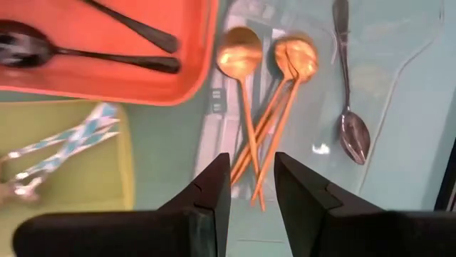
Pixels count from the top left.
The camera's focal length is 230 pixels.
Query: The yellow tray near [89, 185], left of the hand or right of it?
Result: Left
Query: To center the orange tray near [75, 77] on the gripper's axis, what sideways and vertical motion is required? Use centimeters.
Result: 14.8 cm left, then 2.6 cm up
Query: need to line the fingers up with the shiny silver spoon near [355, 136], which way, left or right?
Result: Right
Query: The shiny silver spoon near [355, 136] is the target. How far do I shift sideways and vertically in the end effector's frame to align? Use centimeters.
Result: 15.3 cm right, then 5.7 cm down
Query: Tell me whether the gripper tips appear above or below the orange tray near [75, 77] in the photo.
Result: Below
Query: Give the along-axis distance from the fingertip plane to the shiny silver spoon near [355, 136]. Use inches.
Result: 6.9 in
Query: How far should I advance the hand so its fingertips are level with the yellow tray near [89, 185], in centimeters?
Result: 10.8 cm
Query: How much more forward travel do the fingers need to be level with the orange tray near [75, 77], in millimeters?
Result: 116 mm
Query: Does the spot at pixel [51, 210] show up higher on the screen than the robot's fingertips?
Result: No
